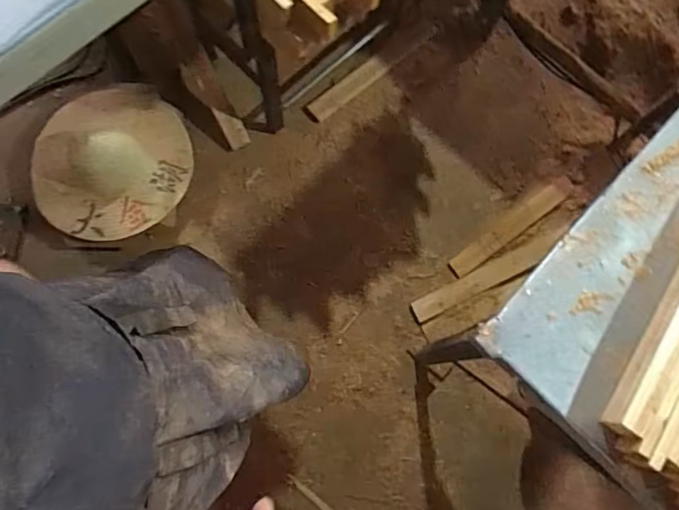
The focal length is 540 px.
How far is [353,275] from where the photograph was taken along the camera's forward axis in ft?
4.997

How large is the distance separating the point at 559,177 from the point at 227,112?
3.280 ft

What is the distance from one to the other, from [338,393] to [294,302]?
0.273 metres

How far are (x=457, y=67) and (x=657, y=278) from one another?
101.6 centimetres

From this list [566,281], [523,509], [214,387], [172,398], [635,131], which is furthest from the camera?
[635,131]

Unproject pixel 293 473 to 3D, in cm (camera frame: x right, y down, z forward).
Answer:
(-11.8, 56.2, 137.9)

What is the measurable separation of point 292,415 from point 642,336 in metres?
0.875

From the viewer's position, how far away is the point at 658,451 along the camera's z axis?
75.0 cm

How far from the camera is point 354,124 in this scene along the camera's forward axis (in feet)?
5.268

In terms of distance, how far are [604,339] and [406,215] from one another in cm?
79.0

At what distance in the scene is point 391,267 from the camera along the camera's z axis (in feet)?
5.003

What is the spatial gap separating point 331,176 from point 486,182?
459mm

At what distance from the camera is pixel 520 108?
164.2 cm

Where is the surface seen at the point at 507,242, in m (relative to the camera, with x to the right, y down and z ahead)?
(0.480, -0.035, 1.529)

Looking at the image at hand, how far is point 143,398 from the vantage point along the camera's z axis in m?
0.434

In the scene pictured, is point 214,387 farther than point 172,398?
Yes

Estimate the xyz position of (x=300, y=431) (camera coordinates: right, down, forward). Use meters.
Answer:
(-0.103, 0.464, 1.406)

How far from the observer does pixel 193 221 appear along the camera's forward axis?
1522 millimetres

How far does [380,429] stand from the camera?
1416mm

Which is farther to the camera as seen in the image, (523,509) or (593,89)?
(593,89)

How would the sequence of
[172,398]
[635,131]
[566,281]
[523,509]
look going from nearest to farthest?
[172,398], [566,281], [523,509], [635,131]

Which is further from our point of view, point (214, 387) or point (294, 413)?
point (294, 413)

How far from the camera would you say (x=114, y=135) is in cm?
133.1
